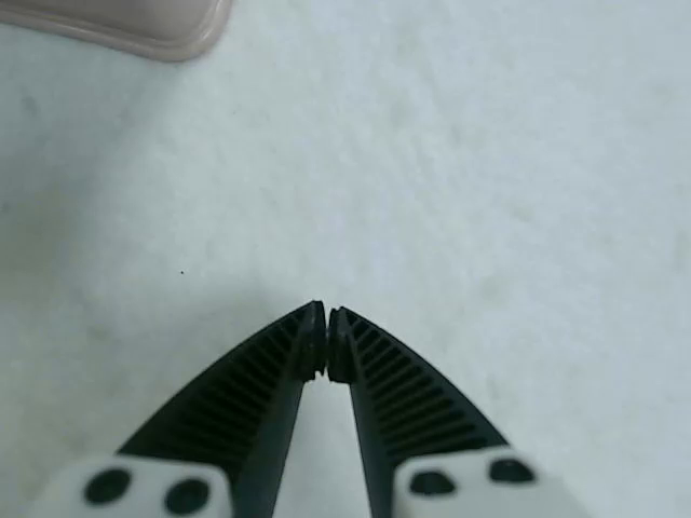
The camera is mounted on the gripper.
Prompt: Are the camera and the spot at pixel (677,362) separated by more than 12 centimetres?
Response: yes

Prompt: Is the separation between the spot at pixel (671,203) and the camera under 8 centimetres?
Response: no

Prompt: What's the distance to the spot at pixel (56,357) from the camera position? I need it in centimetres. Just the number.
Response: 16.4

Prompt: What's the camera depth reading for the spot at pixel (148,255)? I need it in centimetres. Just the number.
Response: 16.7

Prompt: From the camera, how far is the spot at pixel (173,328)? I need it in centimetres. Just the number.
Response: 16.3

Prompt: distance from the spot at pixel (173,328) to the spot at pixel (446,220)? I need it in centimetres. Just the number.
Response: 9.8

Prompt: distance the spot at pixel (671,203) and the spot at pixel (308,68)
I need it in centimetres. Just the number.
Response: 13.0

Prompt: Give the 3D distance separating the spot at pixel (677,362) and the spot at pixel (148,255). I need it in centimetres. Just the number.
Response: 17.5

